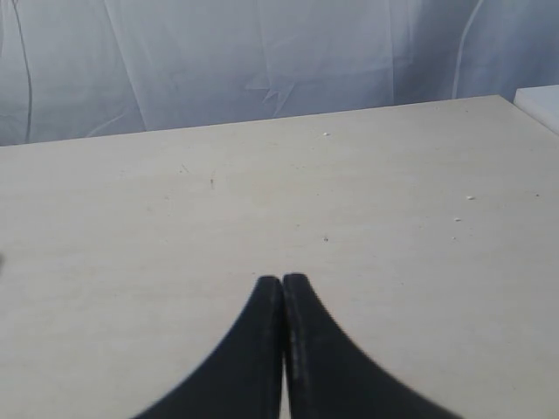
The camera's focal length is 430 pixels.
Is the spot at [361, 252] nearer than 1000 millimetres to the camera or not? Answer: Yes.
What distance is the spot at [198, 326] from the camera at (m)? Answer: 0.348 metres.
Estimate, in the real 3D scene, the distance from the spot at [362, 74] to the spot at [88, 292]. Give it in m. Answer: 0.571 metres.
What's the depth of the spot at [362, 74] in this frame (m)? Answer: 0.761 metres.
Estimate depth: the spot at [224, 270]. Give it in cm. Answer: 40.0 centimetres.
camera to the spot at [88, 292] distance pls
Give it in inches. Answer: 15.5 inches.
